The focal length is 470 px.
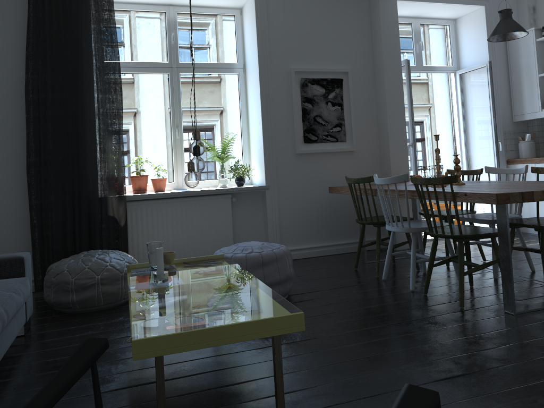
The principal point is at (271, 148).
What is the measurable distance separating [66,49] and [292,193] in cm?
251

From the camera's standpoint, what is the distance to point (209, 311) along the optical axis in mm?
8287

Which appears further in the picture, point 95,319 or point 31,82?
point 31,82

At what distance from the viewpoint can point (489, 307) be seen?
2881 mm

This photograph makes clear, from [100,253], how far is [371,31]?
11.8 feet

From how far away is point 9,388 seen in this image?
2.13 metres

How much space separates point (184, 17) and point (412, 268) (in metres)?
3.46

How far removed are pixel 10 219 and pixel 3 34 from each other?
1604 millimetres

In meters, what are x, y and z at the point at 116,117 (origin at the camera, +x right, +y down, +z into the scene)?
(-1.38, -0.28, 4.17)

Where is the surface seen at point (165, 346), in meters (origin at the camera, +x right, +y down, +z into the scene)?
(-0.35, 0.65, 1.54)

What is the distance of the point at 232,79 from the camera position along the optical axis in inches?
204

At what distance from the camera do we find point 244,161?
516cm

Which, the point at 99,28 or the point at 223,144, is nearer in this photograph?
the point at 99,28

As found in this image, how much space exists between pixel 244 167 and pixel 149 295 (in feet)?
15.5

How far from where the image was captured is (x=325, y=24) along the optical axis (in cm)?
504

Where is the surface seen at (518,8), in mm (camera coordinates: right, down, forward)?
(3091, -1747, 5860)

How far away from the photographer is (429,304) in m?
3.01

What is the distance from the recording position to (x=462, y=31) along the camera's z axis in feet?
19.8

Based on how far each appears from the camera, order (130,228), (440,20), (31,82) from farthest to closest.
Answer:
(440,20) > (130,228) > (31,82)

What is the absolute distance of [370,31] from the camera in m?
5.20

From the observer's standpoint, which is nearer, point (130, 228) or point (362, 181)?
point (362, 181)

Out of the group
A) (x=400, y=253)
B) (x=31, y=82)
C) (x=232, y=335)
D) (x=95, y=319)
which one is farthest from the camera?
(x=31, y=82)

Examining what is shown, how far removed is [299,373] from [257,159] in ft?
9.71
